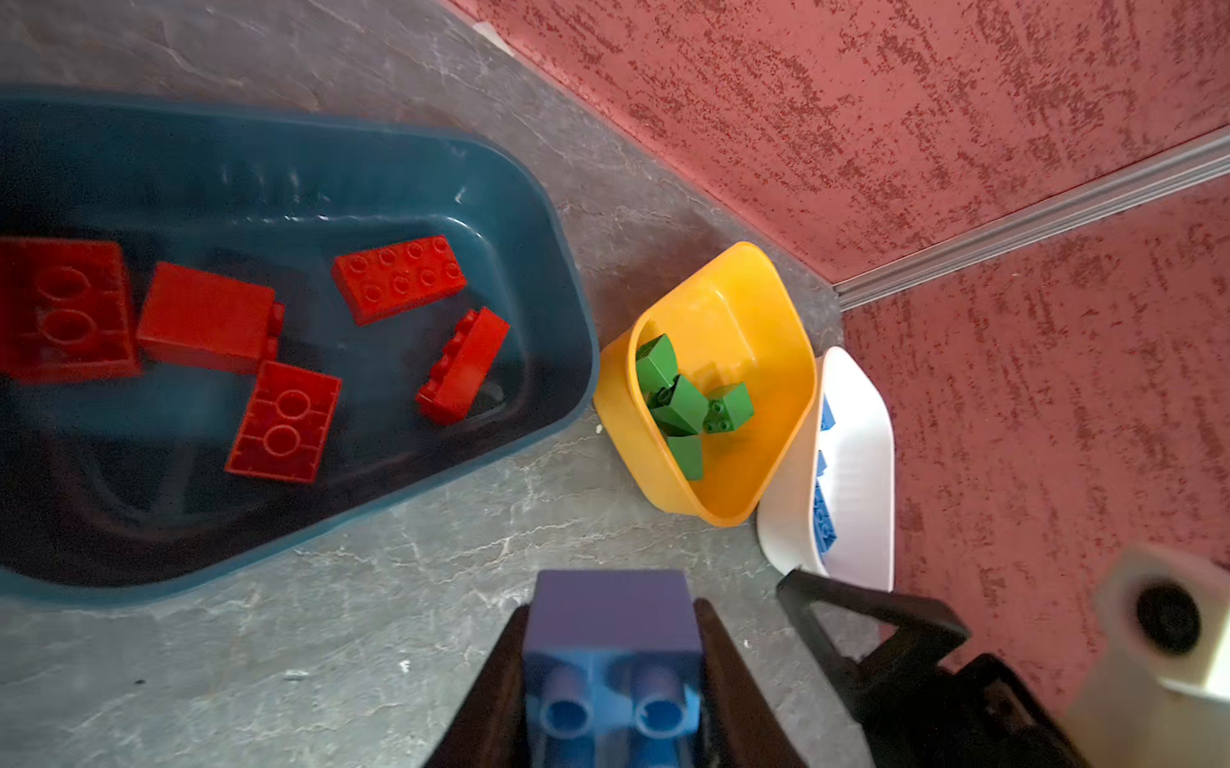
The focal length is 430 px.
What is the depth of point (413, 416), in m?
0.252
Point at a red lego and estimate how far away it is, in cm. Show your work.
Pixel: (450, 390)
Edges: (432, 420), (493, 313)
Size in pixels = √((493 - 432)² + (420 - 313)²) = 123 px
Actual size ≈ 6.8 cm
Depth = focal length × actual size / size in pixels = 430 × 6.8 / 123 = 23.8 cm
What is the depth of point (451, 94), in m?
0.319
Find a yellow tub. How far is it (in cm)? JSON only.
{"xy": [728, 315], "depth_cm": 46.8}
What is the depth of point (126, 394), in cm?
18.3
